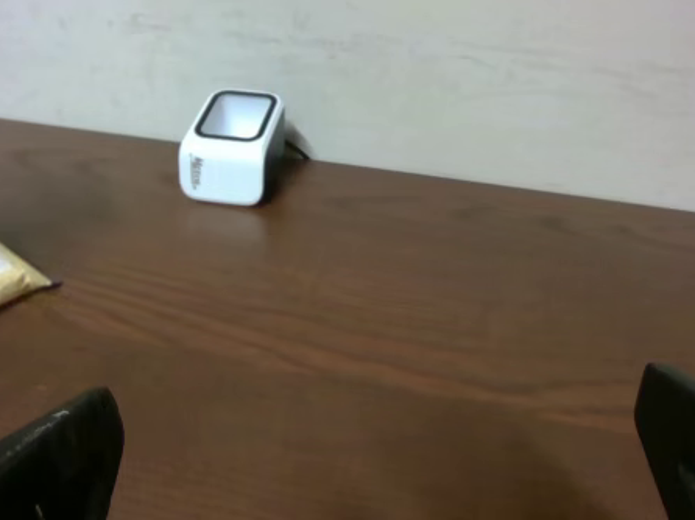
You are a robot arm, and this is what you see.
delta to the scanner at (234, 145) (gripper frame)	Left by 132 millimeters, down by 52 millimeters and forward by 415 millimeters
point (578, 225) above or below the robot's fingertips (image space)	Above
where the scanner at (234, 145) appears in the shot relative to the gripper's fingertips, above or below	Above
